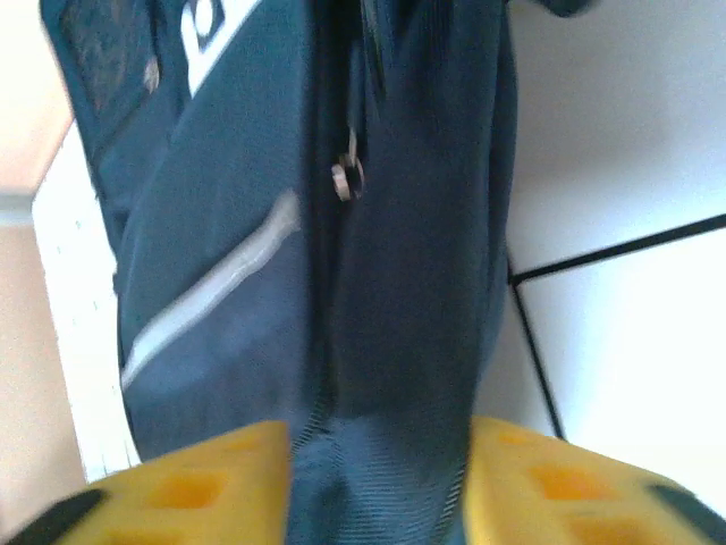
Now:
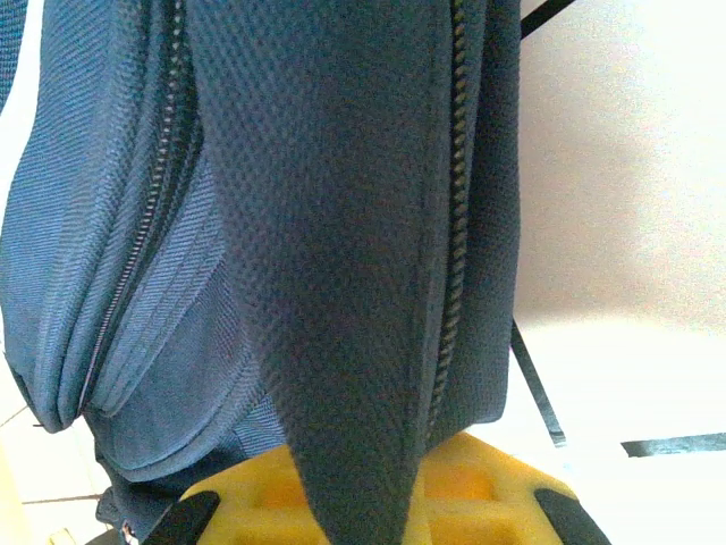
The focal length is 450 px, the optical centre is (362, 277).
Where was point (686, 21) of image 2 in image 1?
[712, 285]
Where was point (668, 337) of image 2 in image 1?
[677, 478]
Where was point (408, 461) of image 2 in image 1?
on the gripper
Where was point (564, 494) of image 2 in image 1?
on the gripper
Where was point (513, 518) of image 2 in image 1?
on the gripper
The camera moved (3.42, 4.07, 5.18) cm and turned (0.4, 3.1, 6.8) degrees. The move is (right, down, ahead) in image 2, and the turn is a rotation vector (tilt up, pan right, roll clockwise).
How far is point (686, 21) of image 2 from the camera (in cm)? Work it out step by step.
In image 1: (712, 285)
Lens distortion: small
With the camera's turn undone = (712, 285) rotated by (-0.4, -3.1, -6.8) degrees = (673, 249)
Shift in y = 249 - 21 = 228 px
Pixels from centre = 249 - 277 = -28 px
Depth = (focal length * move down - pixels from centre * move ahead) / shift = (450 * 4.07 - (-28) * 5.18) / 228 = (1831.5 - (-145.04)) / 228 = 1976.54 / 228 = 8.7 cm
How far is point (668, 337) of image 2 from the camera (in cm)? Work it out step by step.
In image 1: (677, 478)
Lens distortion: small
With the camera's turn undone = (677, 478) rotated by (-0.4, -3.1, -6.8) degrees = (664, 438)
Shift in y = 438 - 337 = 101 px
Pixels from centre = 438 - 277 = 161 px
Depth = (focal length * move down - pixels from centre * move ahead) / shift = (450 * 4.07 - 161 * 5.18) / 101 = (1831.5 - 833.98) / 101 = 997.52 / 101 = 9.9 cm
